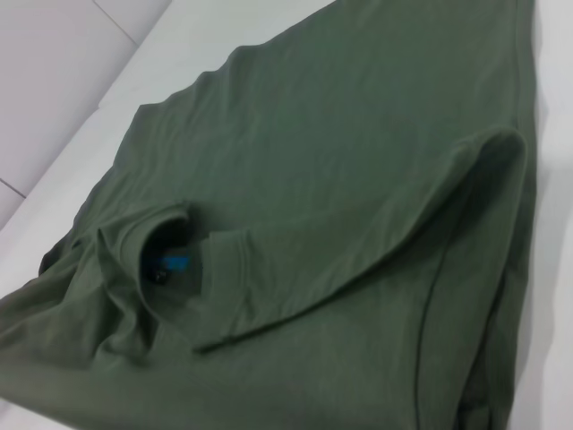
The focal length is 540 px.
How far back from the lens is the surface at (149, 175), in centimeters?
56.3 centimeters or so.
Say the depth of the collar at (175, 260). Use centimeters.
Its depth is about 40.9 centimeters.
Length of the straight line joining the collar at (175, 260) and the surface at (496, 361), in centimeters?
Looks like 25.1 centimeters.
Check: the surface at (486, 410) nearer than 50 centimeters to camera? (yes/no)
yes
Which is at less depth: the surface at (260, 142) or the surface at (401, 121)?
The surface at (401, 121) is closer.
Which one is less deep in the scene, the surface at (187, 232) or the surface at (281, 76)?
It looks like the surface at (187, 232) is nearer.
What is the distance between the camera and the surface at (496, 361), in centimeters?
About 23.1 centimeters from the camera.
